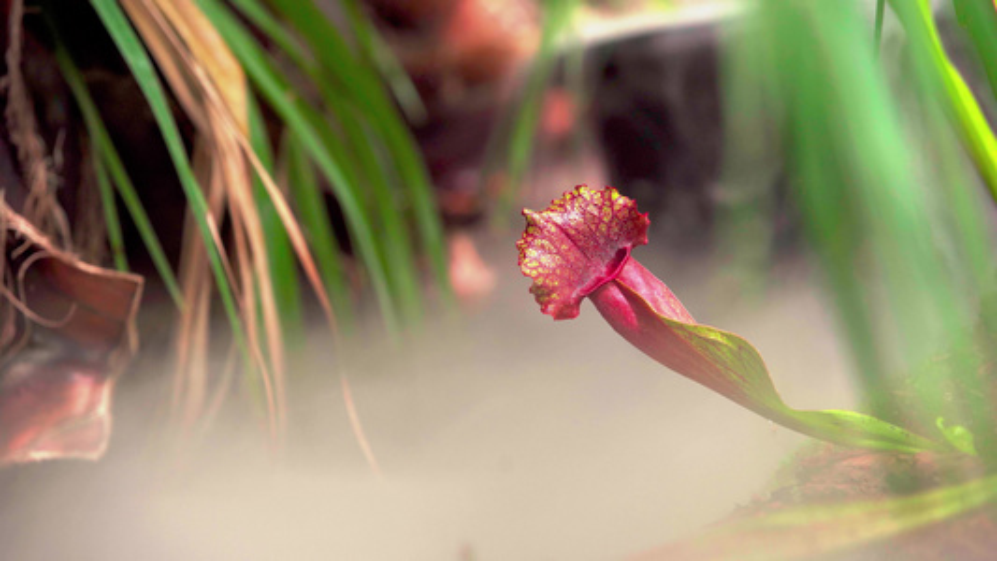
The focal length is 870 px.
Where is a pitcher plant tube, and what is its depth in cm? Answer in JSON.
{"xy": [663, 320], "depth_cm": 25.0}
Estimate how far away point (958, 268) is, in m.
0.300
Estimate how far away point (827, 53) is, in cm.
32.3
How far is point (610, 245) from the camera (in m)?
0.262
